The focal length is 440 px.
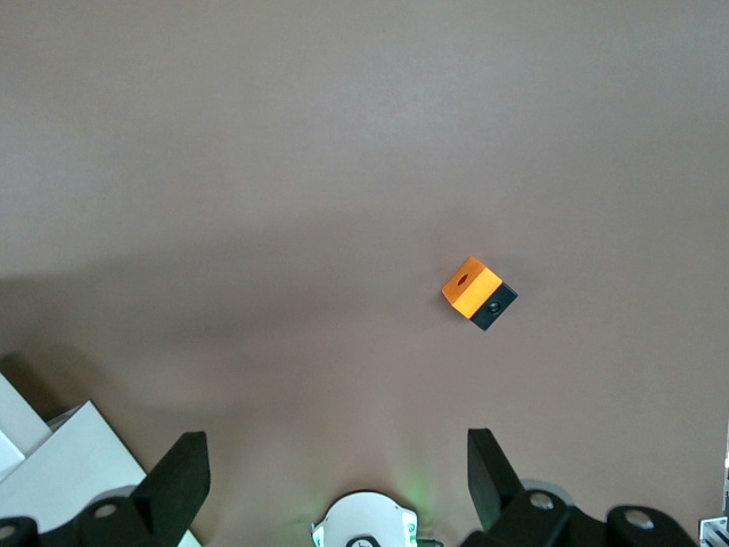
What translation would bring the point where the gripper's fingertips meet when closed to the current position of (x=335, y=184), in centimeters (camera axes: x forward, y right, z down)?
(47.5, -3.5, -19.2)

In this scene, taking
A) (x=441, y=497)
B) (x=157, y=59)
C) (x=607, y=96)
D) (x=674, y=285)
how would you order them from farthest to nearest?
1. (x=441, y=497)
2. (x=674, y=285)
3. (x=607, y=96)
4. (x=157, y=59)

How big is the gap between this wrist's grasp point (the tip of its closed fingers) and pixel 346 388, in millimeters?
579

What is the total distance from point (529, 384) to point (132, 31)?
78.8cm

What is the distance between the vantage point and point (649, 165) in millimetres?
651

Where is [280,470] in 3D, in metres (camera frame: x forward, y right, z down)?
(0.765, -0.151, 0.340)

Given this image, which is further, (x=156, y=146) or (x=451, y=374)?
(x=451, y=374)

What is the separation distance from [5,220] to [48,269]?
8.7cm

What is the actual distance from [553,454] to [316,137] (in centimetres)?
67.3

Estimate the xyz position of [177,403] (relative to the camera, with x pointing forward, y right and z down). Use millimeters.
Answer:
(722, -313, 212)

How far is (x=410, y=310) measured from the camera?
696 mm

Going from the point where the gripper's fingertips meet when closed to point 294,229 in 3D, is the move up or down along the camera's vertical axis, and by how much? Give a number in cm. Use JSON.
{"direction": "up", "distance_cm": 12.7}

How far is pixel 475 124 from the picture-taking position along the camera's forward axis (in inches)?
24.59

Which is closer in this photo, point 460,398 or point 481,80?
point 481,80

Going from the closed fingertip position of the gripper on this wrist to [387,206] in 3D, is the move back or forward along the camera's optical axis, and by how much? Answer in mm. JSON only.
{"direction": "forward", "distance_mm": 487}

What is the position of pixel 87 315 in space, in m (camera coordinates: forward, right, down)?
(0.675, -0.433, 0.061)

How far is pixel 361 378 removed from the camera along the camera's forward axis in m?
0.725

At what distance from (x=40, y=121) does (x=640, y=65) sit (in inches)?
32.91

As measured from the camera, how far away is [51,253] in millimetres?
647

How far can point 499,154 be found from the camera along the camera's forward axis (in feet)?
2.092

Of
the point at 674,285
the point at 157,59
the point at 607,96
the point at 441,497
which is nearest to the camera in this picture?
the point at 157,59

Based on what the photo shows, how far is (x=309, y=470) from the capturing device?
768 mm

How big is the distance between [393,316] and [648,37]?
1.751 feet

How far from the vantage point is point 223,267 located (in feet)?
2.178

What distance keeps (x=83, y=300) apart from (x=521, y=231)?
26.60 inches

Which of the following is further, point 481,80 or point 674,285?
point 674,285

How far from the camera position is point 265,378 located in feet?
2.352
